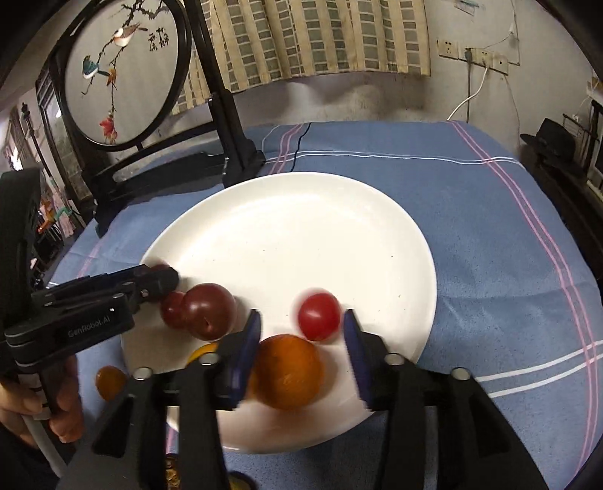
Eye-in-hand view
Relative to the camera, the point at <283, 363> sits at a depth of 0.106 m.
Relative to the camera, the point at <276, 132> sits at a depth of 0.424 m.
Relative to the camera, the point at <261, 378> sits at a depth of 0.105 m.
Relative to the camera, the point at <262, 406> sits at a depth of 0.120 m.
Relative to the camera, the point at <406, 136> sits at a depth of 0.346 m.
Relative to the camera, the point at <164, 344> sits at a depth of 0.157 m.
